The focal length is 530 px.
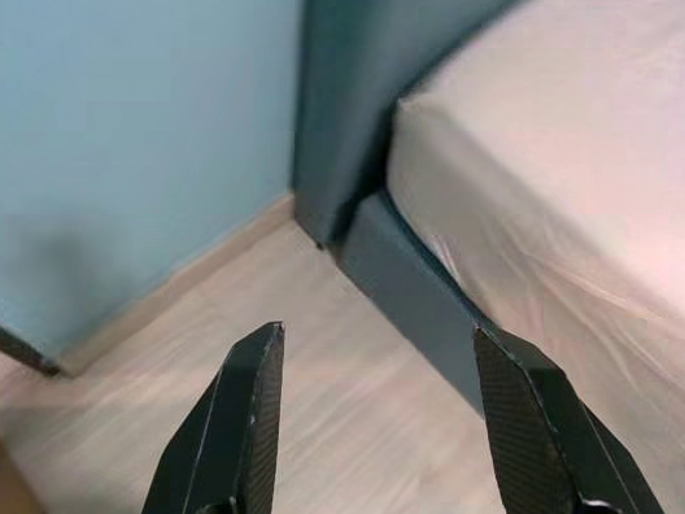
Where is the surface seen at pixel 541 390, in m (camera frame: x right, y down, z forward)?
(0.031, 0.021, 0.081)

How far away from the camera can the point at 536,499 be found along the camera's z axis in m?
0.078

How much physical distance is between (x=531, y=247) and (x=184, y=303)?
1.832 ft

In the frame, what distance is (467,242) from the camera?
1.861 feet

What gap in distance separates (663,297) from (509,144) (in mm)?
192

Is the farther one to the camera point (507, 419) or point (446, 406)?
point (446, 406)

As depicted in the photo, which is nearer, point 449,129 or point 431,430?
point 449,129

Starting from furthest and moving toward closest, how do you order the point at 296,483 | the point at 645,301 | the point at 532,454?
the point at 296,483 → the point at 645,301 → the point at 532,454

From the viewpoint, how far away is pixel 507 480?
0.091m

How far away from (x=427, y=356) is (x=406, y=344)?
0.039 m

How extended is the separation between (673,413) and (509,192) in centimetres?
25.1

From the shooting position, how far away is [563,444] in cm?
7.3

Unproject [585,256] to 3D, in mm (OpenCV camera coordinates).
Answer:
(219, 0, 469)

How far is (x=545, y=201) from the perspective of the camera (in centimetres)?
48.1

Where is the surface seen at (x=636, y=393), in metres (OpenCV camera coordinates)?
(0.279, 0.130, 0.491)

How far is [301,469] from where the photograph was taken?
734 mm

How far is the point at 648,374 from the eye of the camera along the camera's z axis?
18.51 inches

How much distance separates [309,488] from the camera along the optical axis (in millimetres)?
722

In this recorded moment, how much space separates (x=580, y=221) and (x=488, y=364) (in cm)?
41.9

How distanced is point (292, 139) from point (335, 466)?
0.464m

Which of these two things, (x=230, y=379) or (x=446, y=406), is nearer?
(x=230, y=379)

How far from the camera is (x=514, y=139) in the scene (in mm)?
508

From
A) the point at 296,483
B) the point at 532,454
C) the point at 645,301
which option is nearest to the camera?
the point at 532,454
